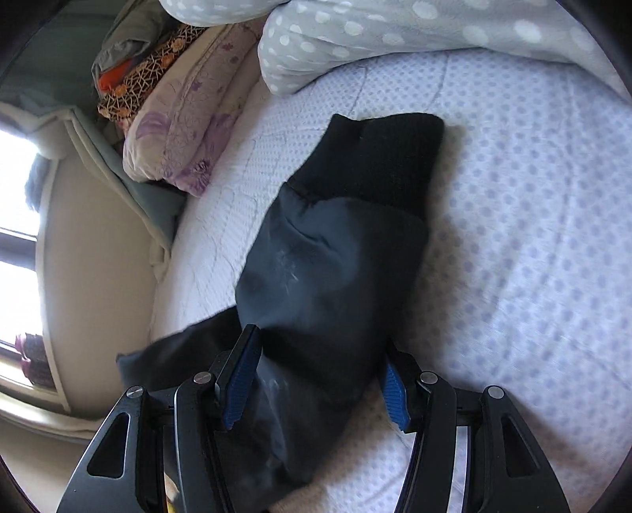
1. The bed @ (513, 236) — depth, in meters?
0.072
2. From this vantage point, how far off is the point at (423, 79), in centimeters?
10.8
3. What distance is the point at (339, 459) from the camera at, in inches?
4.4
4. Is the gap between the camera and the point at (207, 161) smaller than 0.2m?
nope
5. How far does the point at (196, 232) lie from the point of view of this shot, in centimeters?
41.7
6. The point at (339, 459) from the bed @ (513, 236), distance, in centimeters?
14.7
